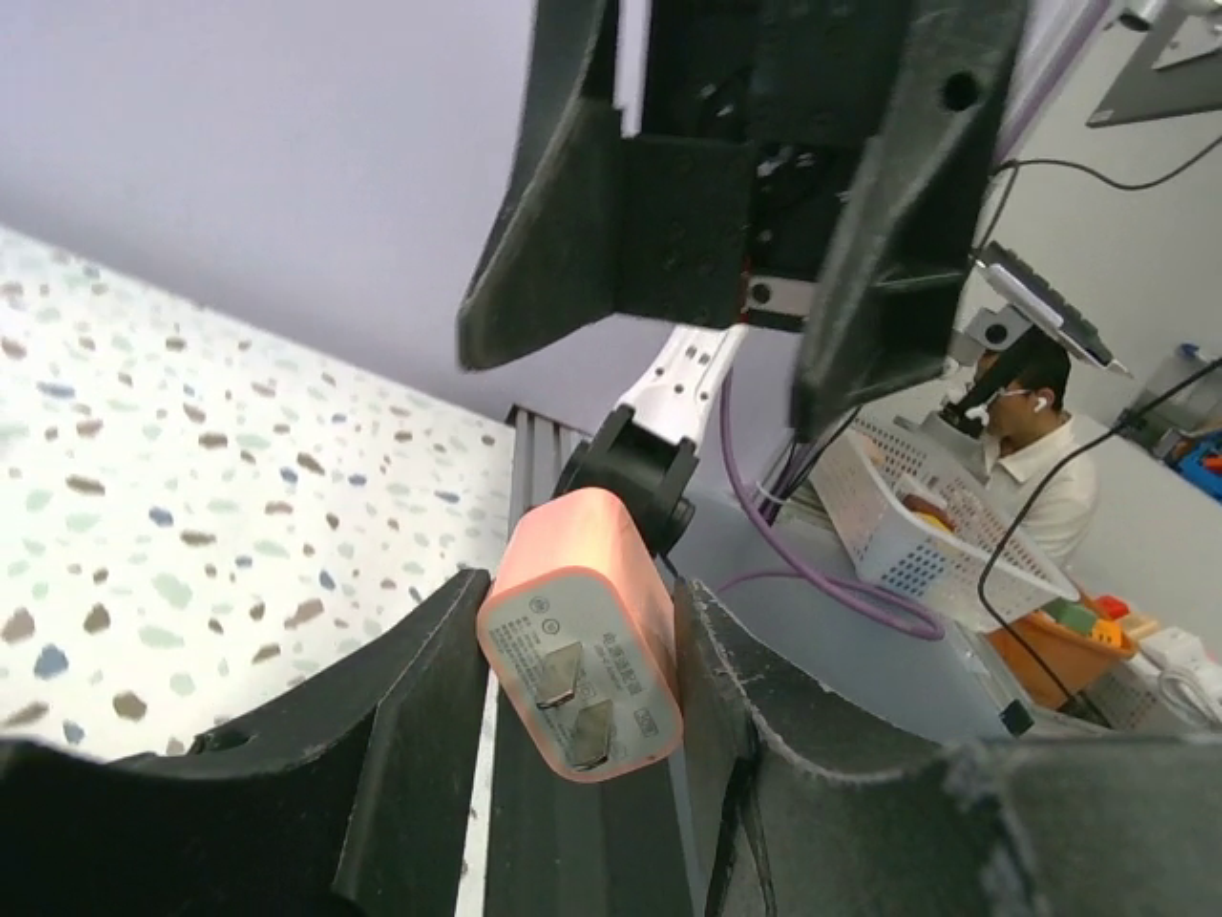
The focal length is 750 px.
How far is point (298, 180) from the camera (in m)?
0.674
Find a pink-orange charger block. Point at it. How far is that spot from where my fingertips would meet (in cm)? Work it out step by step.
Where the fingertips would meet: pixel (582, 588), depth ≈ 14.8 cm
Pink-orange charger block: pixel (579, 640), depth ≈ 12.9 cm
Forward = object depth - fingertip depth = 12.9 - 14.8 = -1.9 cm
Right of the fingertips ≈ 0.1 cm
Down from the fingertips ≈ 0.6 cm
Distance = sqrt(forward^2 + right^2 + down^2) = sqrt((-1.9)^2 + 0.1^2 + 0.6^2) = 2.0 cm
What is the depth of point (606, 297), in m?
0.213
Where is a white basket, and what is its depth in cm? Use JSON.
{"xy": [898, 526], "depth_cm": 77.1}
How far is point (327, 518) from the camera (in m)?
0.519
